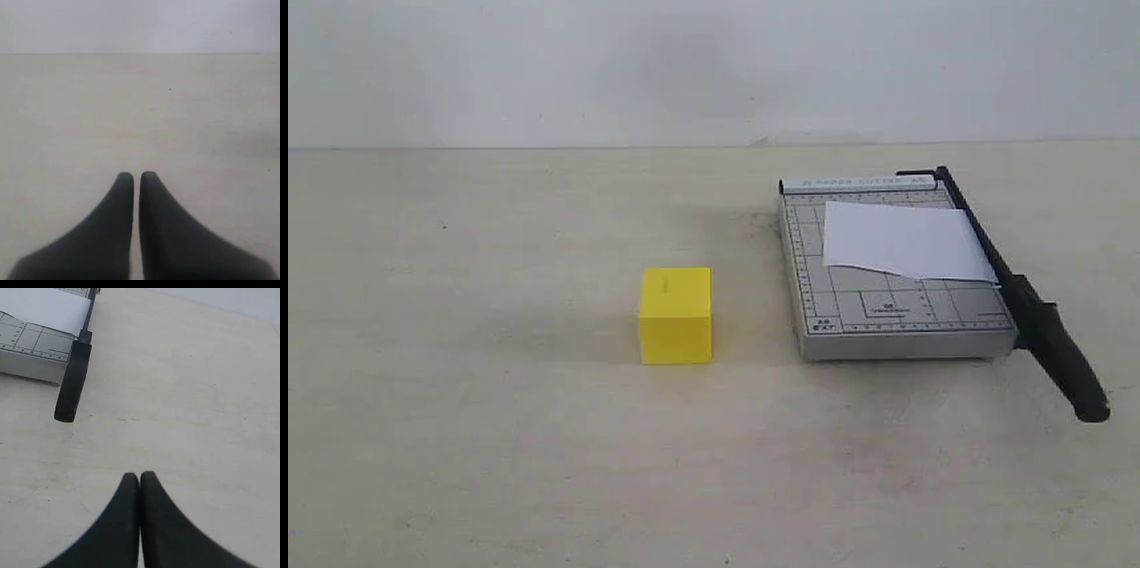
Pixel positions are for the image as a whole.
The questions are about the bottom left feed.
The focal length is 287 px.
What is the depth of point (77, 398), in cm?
25.8
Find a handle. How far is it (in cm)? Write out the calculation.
Pixel: (74, 384)
Opposite edges: (63, 379), (83, 384)
Size in pixels = √((83 - 63)² + (384 - 379)²) = 21 px
True size ≈ 1.9 cm
Distance = focal length · true size / size in pixels = 287 · 1.9 / 21 = 26.0 cm
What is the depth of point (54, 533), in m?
0.238
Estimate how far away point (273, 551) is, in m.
0.275
